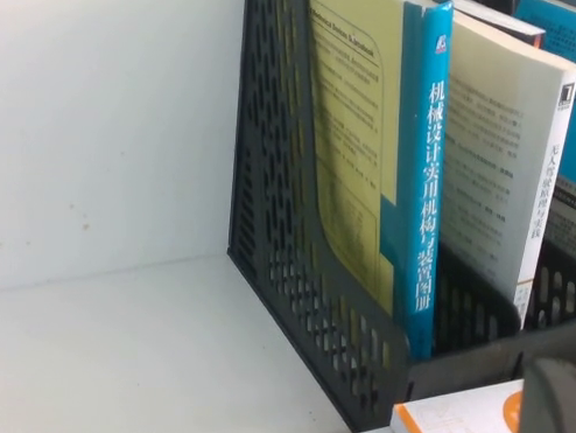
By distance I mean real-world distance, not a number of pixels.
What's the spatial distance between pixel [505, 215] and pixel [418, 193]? About 6.9 centimetres apart.
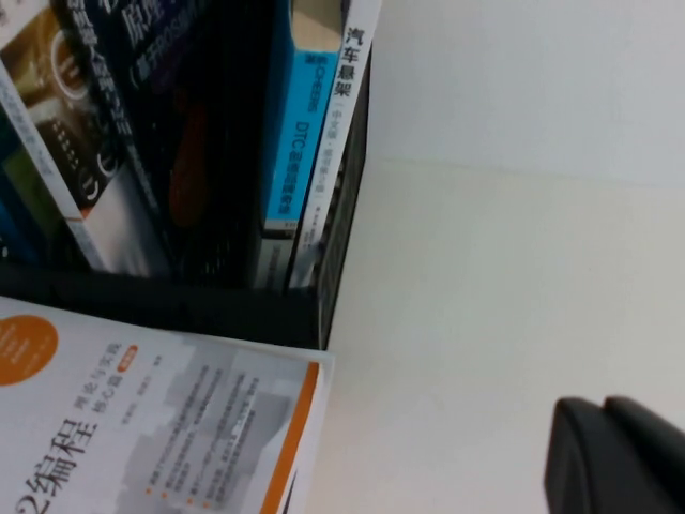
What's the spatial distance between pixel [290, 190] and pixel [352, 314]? About 15.7 centimetres apart.
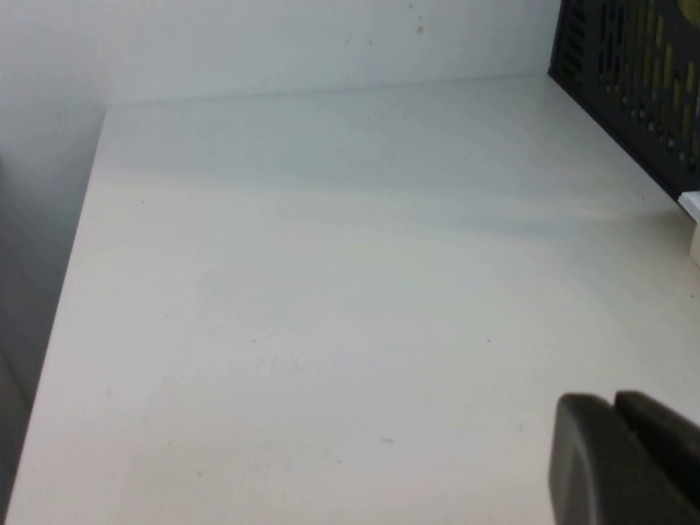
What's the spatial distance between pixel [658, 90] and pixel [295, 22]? About 27.6 centimetres apart.
